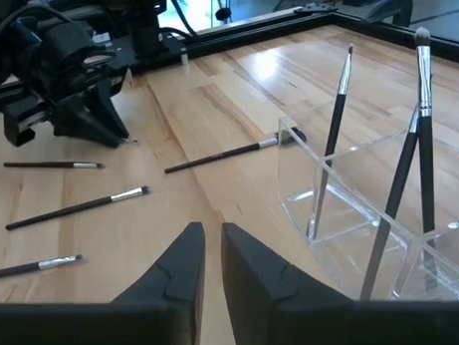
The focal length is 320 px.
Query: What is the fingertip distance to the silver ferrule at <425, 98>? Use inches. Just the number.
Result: 6.3
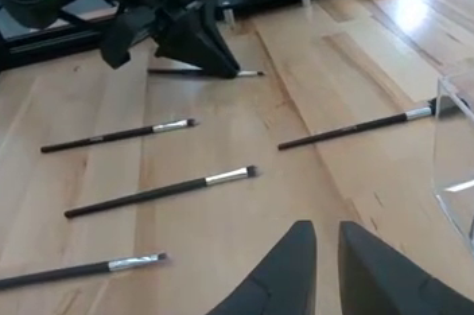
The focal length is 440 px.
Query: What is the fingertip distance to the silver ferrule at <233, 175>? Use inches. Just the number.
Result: 8.6
